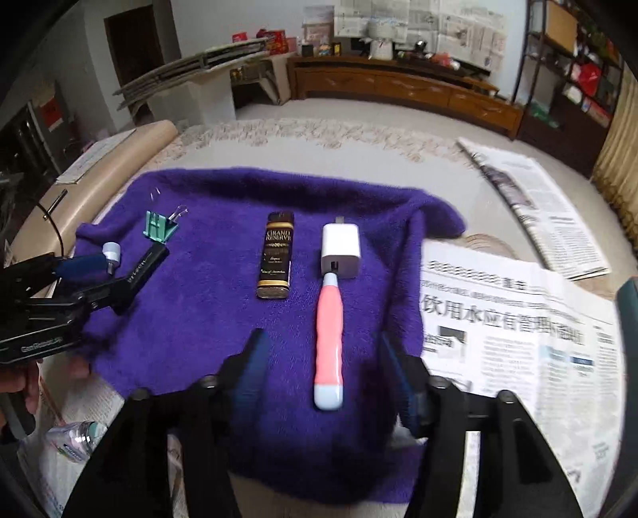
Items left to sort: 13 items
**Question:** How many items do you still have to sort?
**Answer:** I still have 13 items left to sort.

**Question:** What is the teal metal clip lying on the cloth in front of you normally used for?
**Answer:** It is normally used to hold sheets of paper together.

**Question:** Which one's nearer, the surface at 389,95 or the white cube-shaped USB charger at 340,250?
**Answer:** The white cube-shaped USB charger at 340,250 is nearer the lens.

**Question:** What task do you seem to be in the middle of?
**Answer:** Handling small items on a towel

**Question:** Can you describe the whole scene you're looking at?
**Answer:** A purple cloth is spread on a table, holding a teal binder clip, a black marker, a small dark bottle, a white plug adapter and a pink-and-white handheld item. Newspapers lie to the right, and black gripper parts show at the left and along the bottom. Behind the table are a wooden cabinet with things on top and a dark shelf unit.

